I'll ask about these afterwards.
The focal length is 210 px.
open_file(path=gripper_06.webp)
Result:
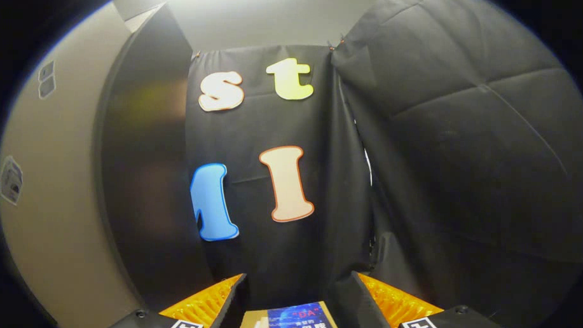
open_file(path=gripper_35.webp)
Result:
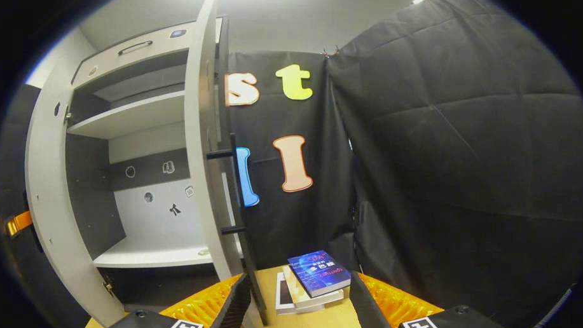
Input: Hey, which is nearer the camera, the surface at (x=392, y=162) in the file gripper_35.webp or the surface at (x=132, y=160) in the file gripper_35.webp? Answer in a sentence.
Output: The nearer one is the surface at (x=132, y=160) in the file gripper_35.webp.
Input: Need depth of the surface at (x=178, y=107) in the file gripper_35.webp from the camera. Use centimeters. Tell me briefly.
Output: About 45.0 cm.
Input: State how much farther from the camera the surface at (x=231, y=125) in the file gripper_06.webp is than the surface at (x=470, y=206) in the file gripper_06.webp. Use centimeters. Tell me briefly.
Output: About 46.9 cm.
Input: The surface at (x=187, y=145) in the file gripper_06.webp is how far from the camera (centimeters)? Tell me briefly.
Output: Roughly 70.7 cm.
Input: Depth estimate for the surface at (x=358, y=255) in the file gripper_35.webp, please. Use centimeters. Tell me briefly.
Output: About 98.2 cm.
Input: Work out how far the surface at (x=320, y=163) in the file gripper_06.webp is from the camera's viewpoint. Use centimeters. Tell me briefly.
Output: Looks like 81.9 cm.
